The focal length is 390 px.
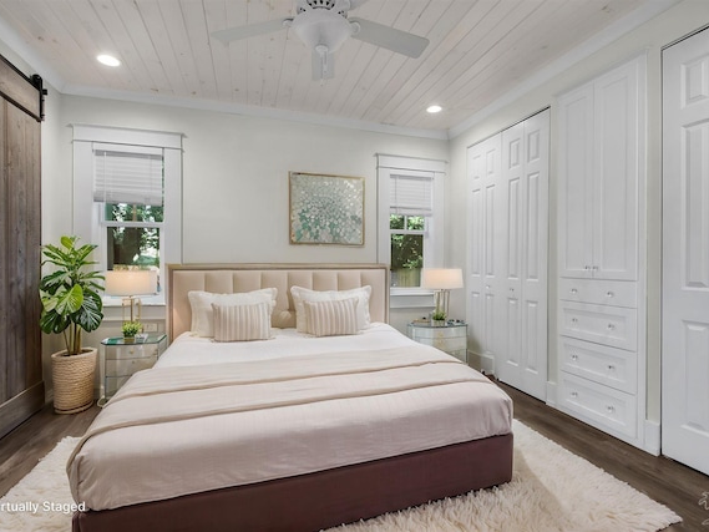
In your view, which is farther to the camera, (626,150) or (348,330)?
(348,330)

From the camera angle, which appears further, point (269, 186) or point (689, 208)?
point (269, 186)

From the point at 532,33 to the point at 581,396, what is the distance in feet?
8.69

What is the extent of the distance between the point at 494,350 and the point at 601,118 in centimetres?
232

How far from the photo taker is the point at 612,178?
2604 millimetres

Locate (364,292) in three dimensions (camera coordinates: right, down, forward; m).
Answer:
(0.10, 0.25, 3.77)

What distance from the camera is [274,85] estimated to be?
348 cm

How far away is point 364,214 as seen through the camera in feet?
14.2

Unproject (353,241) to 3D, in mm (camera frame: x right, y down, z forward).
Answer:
(-8, -275, 4289)

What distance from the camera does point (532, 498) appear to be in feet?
6.27

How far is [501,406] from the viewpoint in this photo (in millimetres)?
2032

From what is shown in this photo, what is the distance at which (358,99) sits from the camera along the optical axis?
12.2ft

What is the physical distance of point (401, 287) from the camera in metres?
4.59

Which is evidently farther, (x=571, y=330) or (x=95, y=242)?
(x=95, y=242)

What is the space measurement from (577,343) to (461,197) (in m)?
2.11

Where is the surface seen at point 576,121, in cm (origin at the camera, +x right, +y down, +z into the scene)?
(170, -111, 290)

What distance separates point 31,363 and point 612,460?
4224mm

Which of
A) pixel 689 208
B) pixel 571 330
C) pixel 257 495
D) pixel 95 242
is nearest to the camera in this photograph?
pixel 257 495

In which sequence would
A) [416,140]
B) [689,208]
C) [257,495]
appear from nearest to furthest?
[257,495], [689,208], [416,140]

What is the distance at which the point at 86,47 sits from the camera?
2909 mm

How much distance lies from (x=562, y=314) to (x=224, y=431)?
2648 millimetres

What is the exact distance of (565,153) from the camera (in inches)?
118

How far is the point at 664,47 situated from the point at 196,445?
3319 mm
